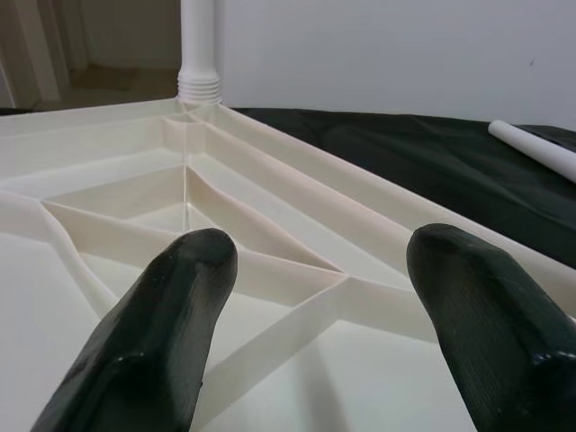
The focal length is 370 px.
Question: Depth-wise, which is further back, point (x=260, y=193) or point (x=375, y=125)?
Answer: point (x=375, y=125)

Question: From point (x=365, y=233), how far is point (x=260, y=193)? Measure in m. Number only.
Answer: 0.100

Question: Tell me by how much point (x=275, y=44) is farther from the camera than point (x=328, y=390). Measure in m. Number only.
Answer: 0.320

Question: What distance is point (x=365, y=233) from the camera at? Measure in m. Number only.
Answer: 0.265

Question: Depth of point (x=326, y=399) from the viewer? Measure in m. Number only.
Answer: 0.165

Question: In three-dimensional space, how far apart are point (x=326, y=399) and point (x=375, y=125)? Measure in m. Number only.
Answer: 0.421

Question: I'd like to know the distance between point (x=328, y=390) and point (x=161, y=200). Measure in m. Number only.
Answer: 0.184

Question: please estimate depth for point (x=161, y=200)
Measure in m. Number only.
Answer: 0.277

